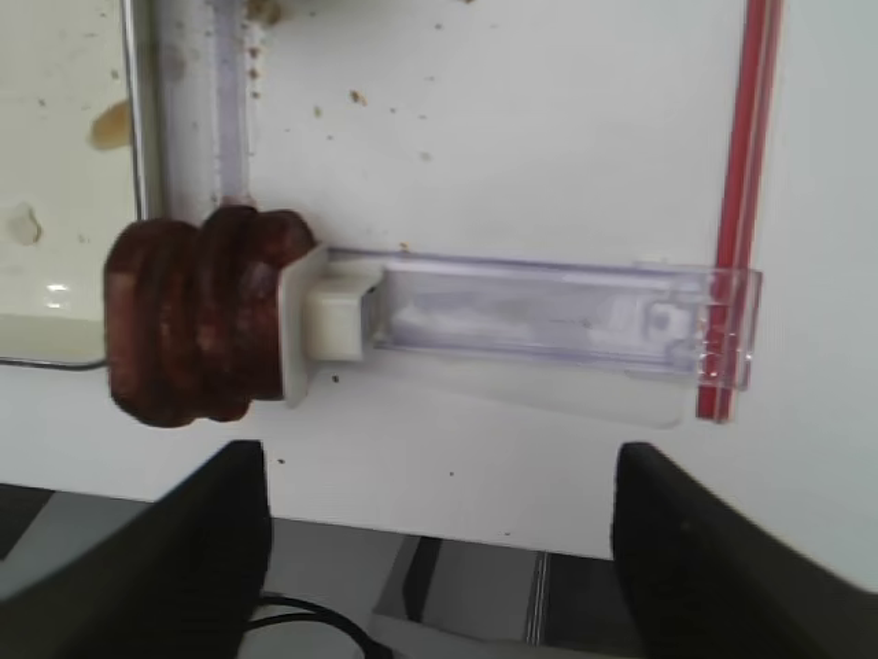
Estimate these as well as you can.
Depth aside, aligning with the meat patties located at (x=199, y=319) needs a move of 6 centimeters to the left and 1 centimeter up.
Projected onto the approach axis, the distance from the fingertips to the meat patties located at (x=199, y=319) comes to 6 centimeters.
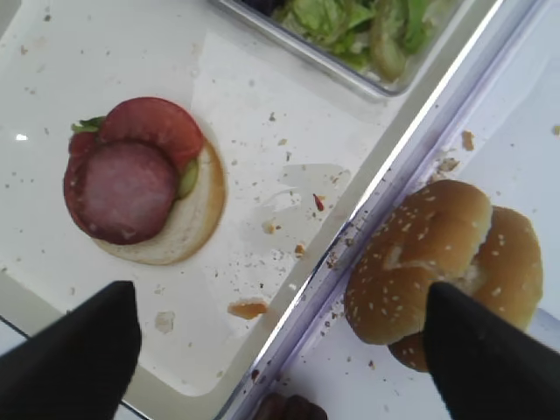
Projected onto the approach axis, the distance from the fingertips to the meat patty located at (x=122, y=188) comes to 12 centimeters.
